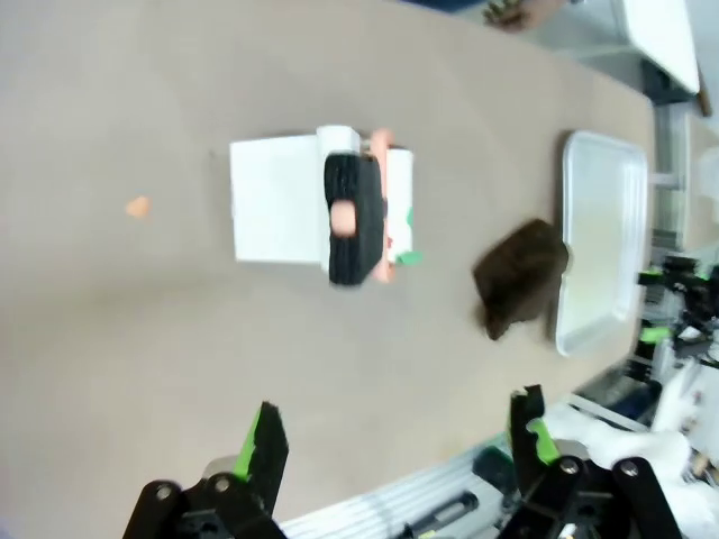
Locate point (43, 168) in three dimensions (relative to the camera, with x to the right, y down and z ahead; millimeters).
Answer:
(-257, -87, 253)

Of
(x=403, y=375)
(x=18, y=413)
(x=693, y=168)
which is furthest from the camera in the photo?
(x=693, y=168)

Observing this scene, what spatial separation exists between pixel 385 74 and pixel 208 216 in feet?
0.739

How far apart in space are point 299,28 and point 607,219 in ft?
1.985

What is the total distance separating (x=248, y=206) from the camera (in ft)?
1.091

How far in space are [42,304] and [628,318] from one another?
3.253ft

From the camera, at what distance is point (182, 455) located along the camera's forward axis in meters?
0.358

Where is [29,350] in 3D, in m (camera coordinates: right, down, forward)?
(-0.289, 0.066, 0.270)

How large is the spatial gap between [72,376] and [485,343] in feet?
1.612

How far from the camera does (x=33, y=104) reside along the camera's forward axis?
0.235 metres

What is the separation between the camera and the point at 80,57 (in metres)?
0.246

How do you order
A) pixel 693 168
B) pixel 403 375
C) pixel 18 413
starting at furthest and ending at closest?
1. pixel 693 168
2. pixel 403 375
3. pixel 18 413

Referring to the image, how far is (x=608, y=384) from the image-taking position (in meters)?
2.043

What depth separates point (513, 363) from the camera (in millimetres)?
575

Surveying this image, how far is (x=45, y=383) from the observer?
0.920 ft

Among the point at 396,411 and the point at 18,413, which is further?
the point at 396,411

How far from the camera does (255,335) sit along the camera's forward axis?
0.374 m

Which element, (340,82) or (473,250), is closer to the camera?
(340,82)

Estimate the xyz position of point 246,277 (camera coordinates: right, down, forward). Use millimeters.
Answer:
(-102, 2, 359)

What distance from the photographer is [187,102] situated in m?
0.301

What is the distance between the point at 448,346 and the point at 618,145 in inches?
18.62

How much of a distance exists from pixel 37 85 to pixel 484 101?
1.558 ft

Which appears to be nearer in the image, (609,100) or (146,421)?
(146,421)
